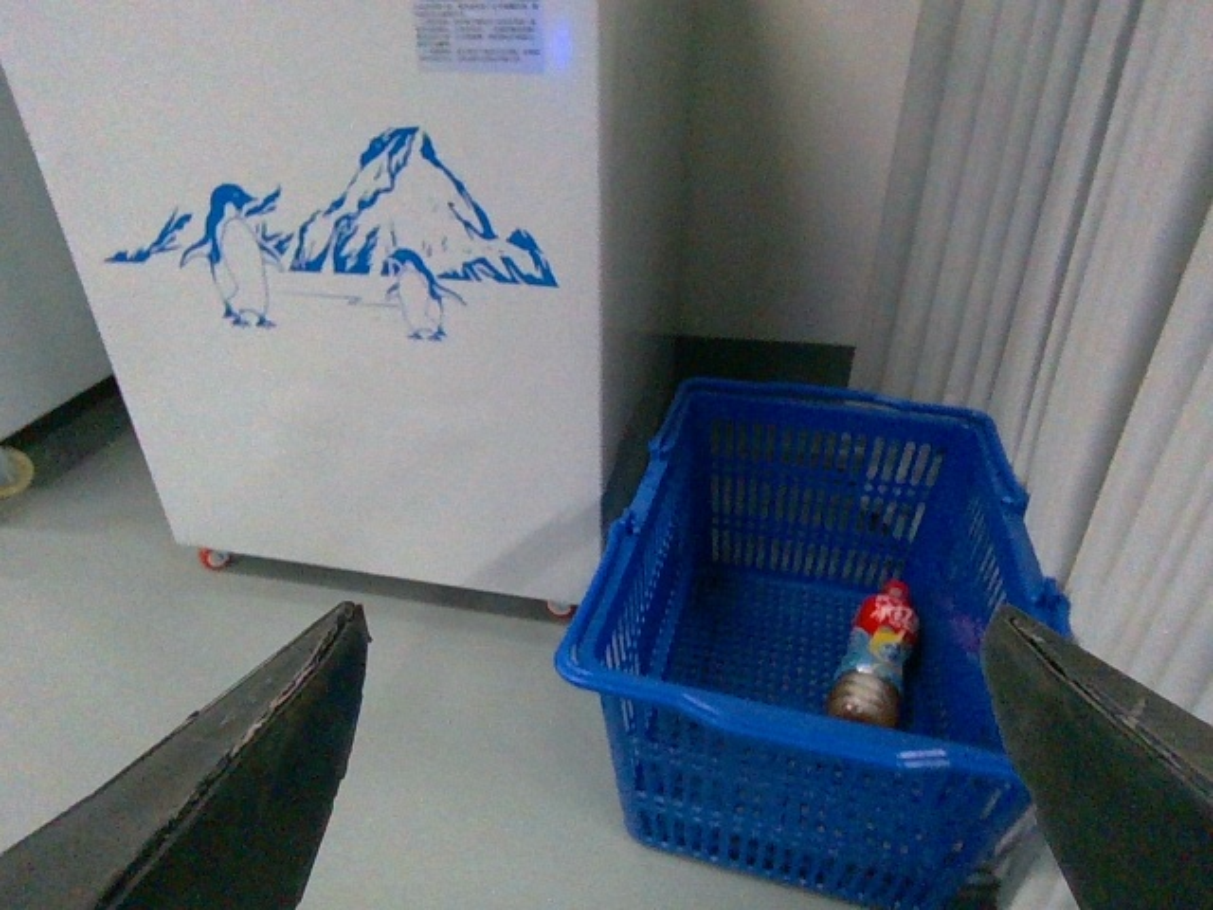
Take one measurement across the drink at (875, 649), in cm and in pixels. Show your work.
Actual size ≈ 5.6 cm
Endpoints: (849, 644), (908, 657)
Size in the image = √((908 - 849)² + (657 - 644)²) = 60 px
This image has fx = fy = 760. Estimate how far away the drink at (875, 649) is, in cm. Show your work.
Depth = focal length · actual size / size in the image = 760 · 5.6 / 60 = 70.9 cm
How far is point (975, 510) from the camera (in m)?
0.652
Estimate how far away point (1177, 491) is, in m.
0.420
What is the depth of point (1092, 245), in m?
0.496
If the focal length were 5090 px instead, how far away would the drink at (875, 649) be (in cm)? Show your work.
Depth = focal length · actual size / size in the image = 5090 · 5.6 / 60 = 475.1 cm
